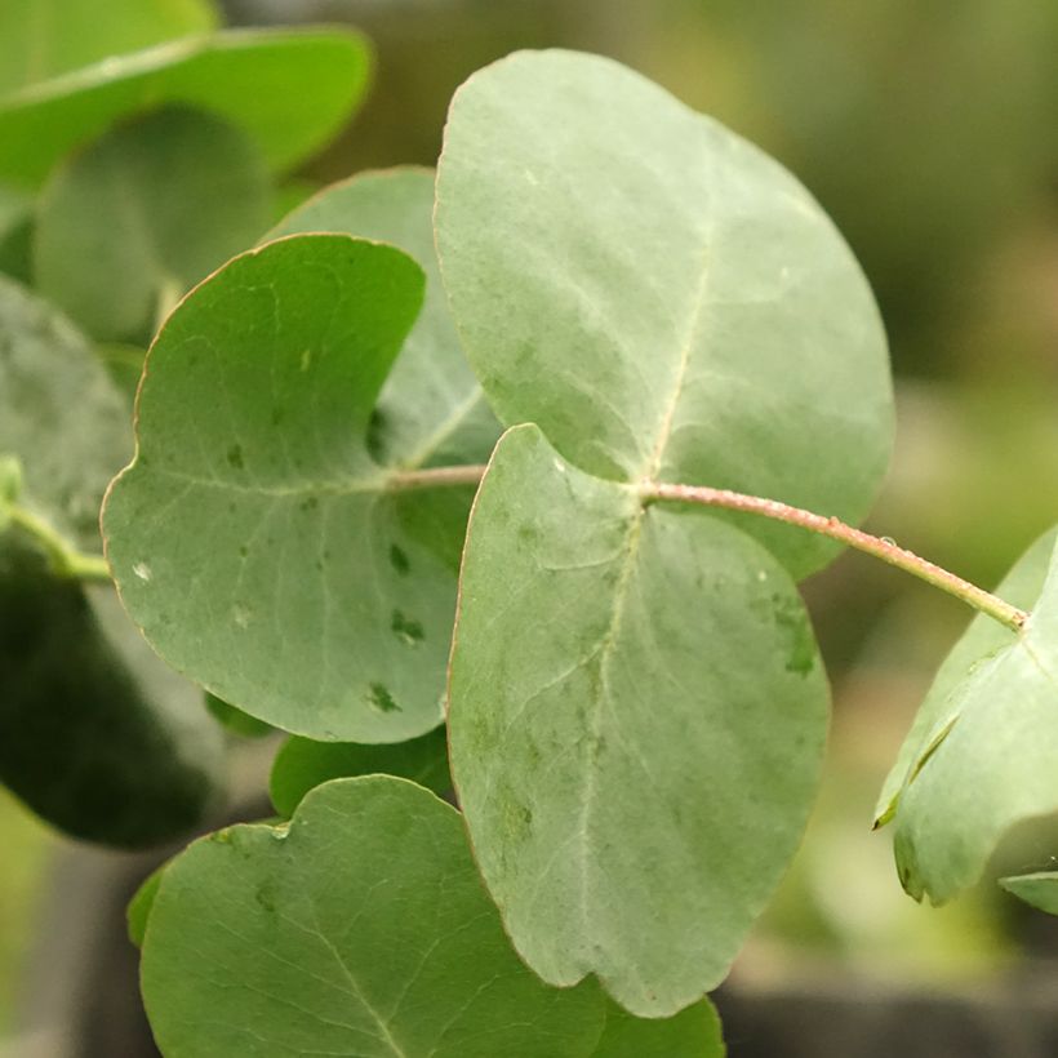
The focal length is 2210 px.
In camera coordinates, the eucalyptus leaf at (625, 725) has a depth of 16.9 centimeters.
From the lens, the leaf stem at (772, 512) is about 17.0 centimeters away.
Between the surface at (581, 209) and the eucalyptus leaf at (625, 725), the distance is 4.3 centimeters.
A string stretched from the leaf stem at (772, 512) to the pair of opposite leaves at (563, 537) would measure 1.7 centimeters.
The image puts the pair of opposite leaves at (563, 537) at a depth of 16.6 centimeters.
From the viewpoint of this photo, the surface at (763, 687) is 17.9 centimeters away.
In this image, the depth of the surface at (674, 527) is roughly 17.8 centimeters.
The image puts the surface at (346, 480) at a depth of 18.4 centimeters.
